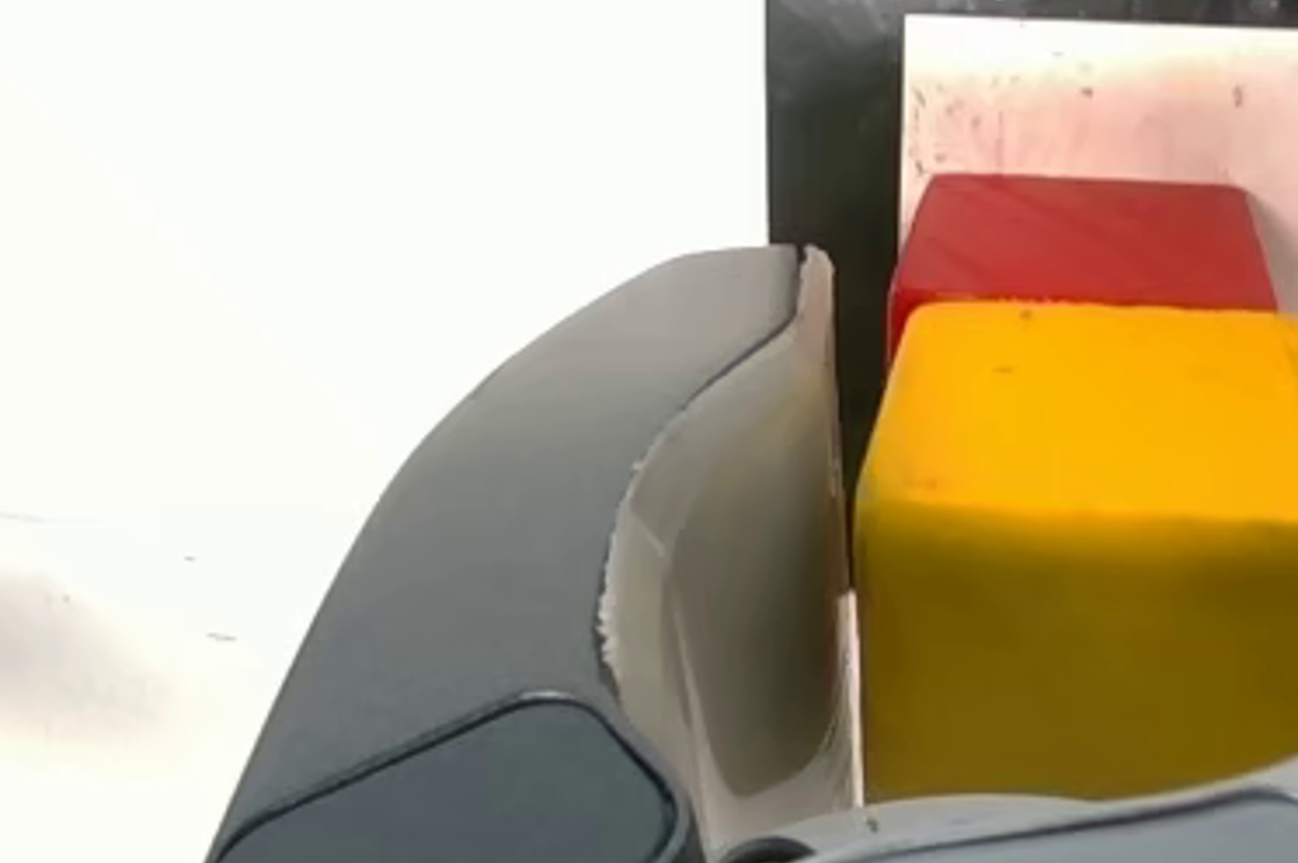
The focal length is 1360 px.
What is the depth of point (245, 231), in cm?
20.3
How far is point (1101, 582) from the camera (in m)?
0.107
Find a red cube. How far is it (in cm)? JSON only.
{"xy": [1080, 241], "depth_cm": 15.6}
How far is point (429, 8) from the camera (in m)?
0.183
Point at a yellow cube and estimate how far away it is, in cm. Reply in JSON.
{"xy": [1101, 544], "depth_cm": 10.6}
